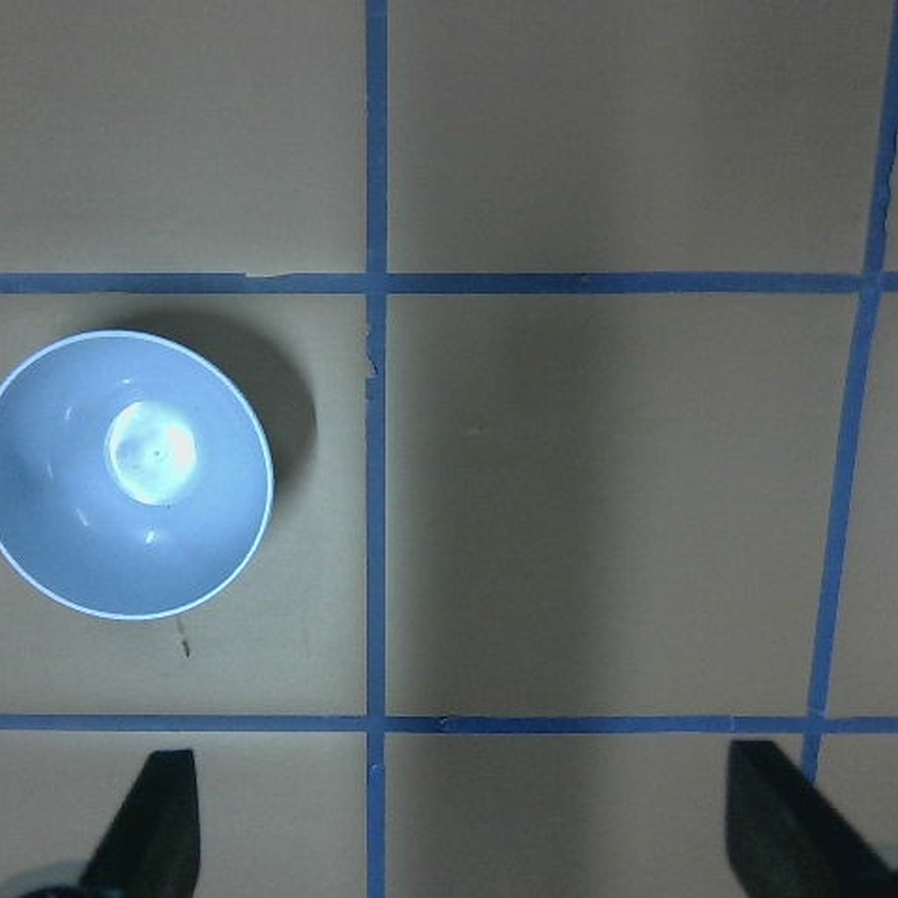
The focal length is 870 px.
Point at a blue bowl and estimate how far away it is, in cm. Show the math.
Pixel: (128, 485)
Edge pixels: (123, 332), (123, 618)
Apparent span = 618 − 332 = 286 px
Actual span ≈ 13.4 cm
Depth = focal length × actual span / apparent span = 870 × 13.4 / 286 = 40.8 cm
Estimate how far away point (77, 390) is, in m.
0.420
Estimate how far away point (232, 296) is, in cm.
42.8
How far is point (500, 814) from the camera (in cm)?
48.9
